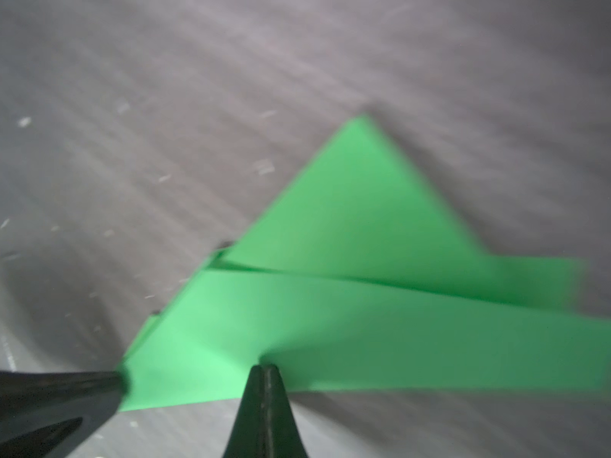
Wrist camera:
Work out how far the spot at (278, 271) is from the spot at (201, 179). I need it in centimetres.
4.1cm
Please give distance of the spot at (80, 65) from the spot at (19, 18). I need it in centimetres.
3.8cm
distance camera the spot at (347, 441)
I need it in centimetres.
9.3cm
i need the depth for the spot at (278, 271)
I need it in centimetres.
8.3cm
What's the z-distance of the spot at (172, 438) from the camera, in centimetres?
11.4cm
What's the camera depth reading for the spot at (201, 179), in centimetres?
8.6cm
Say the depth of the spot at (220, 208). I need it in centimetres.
8.7cm
